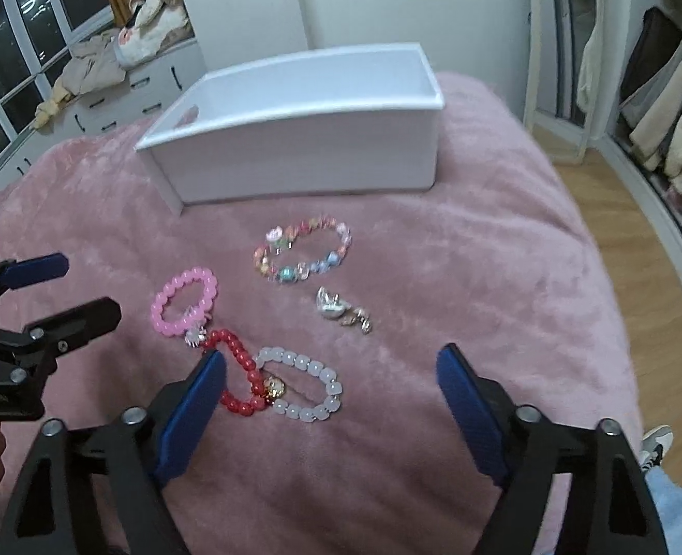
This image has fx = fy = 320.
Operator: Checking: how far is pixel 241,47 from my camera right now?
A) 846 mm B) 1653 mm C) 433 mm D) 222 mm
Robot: A
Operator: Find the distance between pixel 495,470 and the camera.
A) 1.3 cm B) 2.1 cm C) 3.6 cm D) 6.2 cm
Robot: D
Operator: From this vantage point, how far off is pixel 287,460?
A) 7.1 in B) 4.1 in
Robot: A
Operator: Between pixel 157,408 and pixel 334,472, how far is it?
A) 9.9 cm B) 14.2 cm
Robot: B
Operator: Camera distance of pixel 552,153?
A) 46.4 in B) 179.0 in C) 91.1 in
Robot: A
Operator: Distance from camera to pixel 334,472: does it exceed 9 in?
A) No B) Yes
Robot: A
